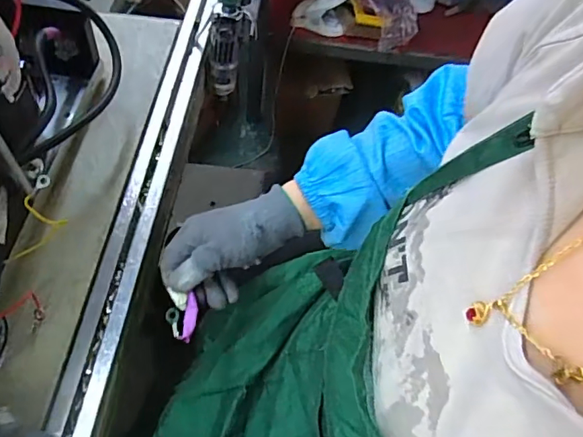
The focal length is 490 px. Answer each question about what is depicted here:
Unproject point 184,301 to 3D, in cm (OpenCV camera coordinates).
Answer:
(-9.9, 7.5, 44.0)

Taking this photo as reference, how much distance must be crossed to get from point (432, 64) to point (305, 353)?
1056mm

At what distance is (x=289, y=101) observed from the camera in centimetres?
134.2

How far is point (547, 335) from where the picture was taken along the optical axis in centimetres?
21.6

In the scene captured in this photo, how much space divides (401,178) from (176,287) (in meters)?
0.223

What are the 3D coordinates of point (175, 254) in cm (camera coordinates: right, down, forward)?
(-10.9, 3.4, 44.5)

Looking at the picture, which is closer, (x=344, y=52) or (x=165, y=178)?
(x=165, y=178)

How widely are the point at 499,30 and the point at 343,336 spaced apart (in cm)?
24.0

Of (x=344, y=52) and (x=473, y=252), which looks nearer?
(x=473, y=252)

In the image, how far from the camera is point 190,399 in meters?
0.516

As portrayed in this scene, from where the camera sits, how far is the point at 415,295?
277mm

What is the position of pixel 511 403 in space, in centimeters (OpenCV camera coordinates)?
(8.3, 7.2, 21.1)

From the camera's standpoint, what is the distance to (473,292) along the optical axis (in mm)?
254

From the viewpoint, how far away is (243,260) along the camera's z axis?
1.443 ft

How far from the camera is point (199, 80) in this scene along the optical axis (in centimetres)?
60.4

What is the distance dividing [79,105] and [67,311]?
0.813 ft

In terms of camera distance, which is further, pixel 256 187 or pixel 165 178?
pixel 256 187

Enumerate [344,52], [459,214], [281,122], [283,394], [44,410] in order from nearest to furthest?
1. [459,214]
2. [44,410]
3. [283,394]
4. [344,52]
5. [281,122]

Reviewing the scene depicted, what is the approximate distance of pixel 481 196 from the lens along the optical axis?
0.266 meters

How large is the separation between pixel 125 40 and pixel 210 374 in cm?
43.3

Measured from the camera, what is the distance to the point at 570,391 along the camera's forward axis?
0.667ft

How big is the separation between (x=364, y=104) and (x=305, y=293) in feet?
3.266

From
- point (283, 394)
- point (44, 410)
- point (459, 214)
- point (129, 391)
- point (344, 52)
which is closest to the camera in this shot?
point (459, 214)
